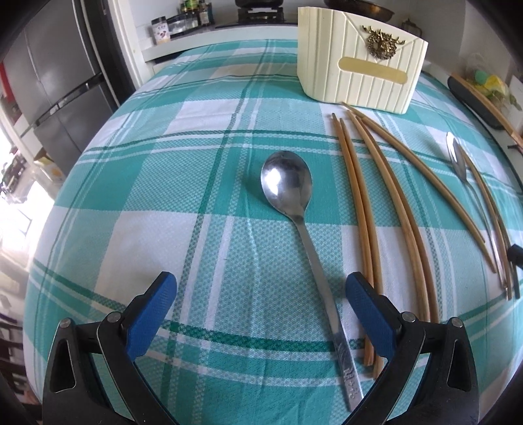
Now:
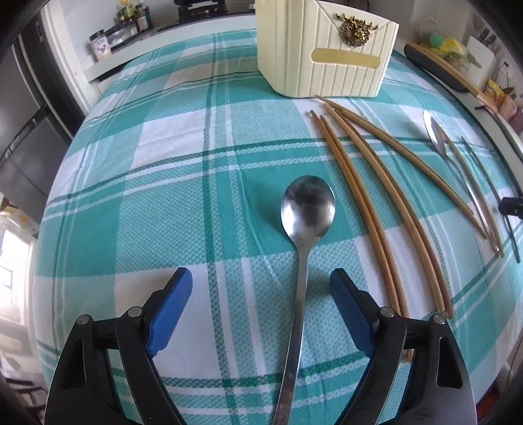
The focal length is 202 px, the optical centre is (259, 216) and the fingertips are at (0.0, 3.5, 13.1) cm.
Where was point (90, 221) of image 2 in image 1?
[116, 169]
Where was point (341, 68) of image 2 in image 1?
[367, 79]
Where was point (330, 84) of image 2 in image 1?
[356, 94]
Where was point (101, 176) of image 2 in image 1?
[137, 137]
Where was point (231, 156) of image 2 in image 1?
[248, 137]
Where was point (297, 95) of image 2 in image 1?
[324, 100]
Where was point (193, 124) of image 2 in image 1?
[225, 109]
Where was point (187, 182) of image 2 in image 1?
[204, 151]
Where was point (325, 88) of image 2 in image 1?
[351, 97]
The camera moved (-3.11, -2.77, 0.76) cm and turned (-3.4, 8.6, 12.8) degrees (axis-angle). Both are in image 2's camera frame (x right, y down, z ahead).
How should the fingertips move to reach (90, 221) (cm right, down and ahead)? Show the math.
Same point in image 1: (116, 169)
Lens distortion: too large to triangulate
Depth ≈ 14.2 cm
Right of the camera ≈ -16.1 cm
Down from the camera ≈ 0.5 cm
From the fingertips = (right, down, depth) − fingertips = (-16.1, 0.5, 14.2) − (0.0, 3.5, 13.1) = (-16.1, -3.0, 1.1) cm
Between the fingers? no
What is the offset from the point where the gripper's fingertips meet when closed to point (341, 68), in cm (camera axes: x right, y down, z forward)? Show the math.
Same point in image 1: (367, 79)
Lens distortion: large, but it has little effect on this depth
With the camera's turn undone = (367, 79) rotated by (3.4, -8.6, -12.8) degrees = (302, 52)
Disparity in x = 302 − 341 = -39 px
Pixels from centre = 302 − 259 = 43 px
Depth = (focal length × move right − pixels from centre × move ahead) ÷ disparity = (202 × (-3.11) − 43 × 0.76) ÷ (-39) = (-628.22 − 32.68) ÷ (-39) = -660.9 ÷ (-39) = 16.9 cm
Right of the camera ≈ 9.2 cm
Down from the camera ≈ -16.7 cm
From the fingertips = (right, down, depth) − fingertips = (9.2, -16.7, 16.9) − (0.0, 3.5, 13.1) = (9.2, -20.2, 3.8) cm
Between the fingers? no
